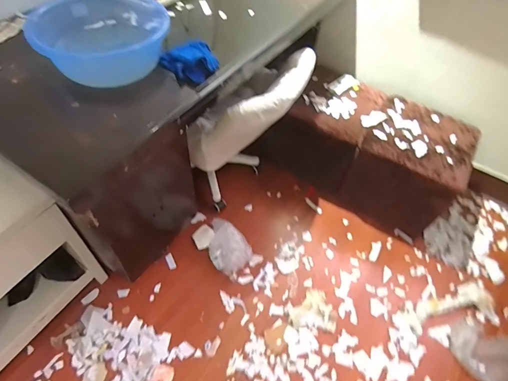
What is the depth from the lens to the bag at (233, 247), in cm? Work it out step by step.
Edges: (212, 221), (244, 267)
Real size across the view ≈ 23.1 cm
Size in pixels = √((244 − 212)² + (267 − 221)²) = 56 px
Focal length ≈ 330 px
Depth = focal length × real size / size in pixels = 330 × 23.1 / 56 = 136.1 cm
